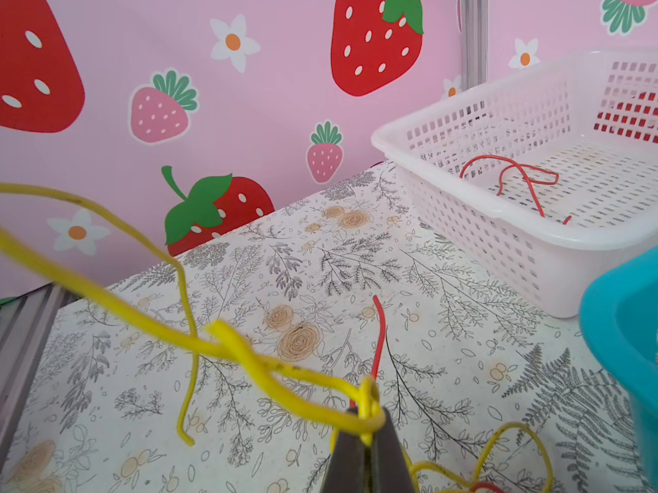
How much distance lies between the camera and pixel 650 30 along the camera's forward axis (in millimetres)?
357

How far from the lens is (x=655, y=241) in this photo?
164mm

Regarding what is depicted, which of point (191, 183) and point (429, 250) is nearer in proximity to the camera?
point (429, 250)

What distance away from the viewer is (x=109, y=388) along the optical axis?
1.075 feet

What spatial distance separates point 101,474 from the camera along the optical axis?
0.868 feet

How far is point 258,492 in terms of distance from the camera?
8.65 inches

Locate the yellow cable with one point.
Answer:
(231, 345)

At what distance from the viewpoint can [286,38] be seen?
0.480 m

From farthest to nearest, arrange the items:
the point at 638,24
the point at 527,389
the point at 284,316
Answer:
the point at 638,24
the point at 284,316
the point at 527,389

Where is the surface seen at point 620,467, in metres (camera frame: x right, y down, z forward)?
(0.158, 0.112, 0.168)

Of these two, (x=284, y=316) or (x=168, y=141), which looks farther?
(x=168, y=141)

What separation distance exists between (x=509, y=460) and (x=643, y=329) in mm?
103

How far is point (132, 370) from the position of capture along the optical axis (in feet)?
1.107

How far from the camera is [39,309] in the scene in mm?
470

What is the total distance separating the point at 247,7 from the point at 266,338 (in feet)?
1.298

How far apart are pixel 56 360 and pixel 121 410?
0.131 metres

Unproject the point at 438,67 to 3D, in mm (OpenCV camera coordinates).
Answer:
(202, -308, 588)

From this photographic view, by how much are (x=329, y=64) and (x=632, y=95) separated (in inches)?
16.06
